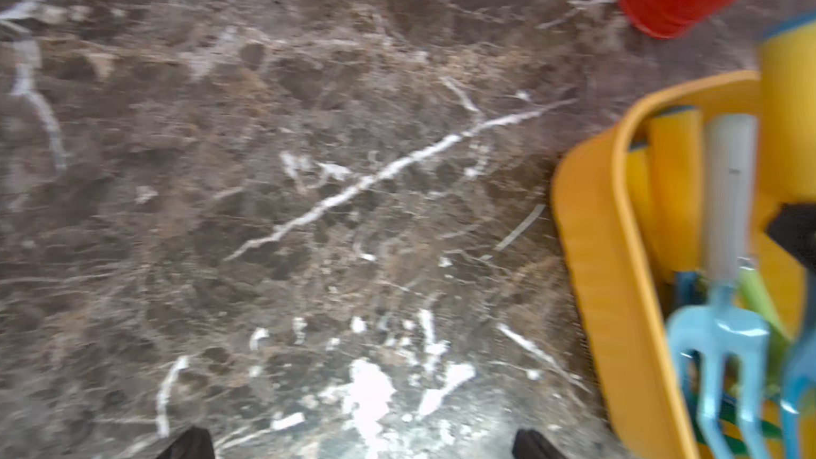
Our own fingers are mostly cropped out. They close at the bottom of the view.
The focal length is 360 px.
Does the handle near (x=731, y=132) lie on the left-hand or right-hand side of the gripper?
right
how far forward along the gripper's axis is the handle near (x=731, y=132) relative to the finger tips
~0.173 meters
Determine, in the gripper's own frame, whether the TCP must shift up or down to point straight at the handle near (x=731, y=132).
up
